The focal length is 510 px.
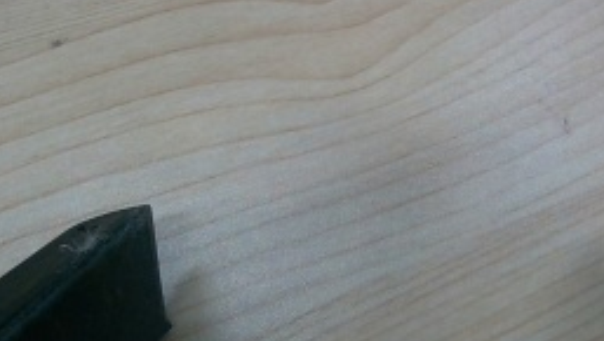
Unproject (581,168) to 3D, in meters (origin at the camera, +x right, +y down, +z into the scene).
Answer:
(0.061, -0.001, 0.105)

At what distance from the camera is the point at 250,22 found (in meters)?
0.133

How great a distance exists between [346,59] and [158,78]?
0.045 m

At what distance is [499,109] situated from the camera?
0.374 feet

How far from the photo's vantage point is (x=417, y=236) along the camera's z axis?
10.1cm

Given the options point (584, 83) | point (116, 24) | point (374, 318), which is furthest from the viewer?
point (116, 24)

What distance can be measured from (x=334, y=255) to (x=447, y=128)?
0.039m

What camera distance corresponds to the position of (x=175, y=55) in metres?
0.130

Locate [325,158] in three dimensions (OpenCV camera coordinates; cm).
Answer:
(0.5, -0.2, 11.2)

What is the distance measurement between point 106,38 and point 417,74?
77mm

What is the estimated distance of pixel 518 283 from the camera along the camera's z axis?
0.094 meters

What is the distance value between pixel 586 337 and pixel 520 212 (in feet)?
0.089

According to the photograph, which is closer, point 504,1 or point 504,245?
point 504,245

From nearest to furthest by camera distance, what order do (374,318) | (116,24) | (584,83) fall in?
(374,318) < (584,83) < (116,24)

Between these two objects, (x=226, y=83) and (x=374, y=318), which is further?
(x=226, y=83)

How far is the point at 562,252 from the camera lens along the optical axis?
0.096 m

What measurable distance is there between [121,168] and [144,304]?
4.2 cm

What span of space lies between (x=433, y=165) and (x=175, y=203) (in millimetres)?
55

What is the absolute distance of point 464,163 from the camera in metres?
0.108

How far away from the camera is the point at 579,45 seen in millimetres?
121

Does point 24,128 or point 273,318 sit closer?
point 273,318

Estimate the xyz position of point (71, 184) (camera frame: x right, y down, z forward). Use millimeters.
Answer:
(-48, 3, 115)

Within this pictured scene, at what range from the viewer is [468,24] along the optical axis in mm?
127
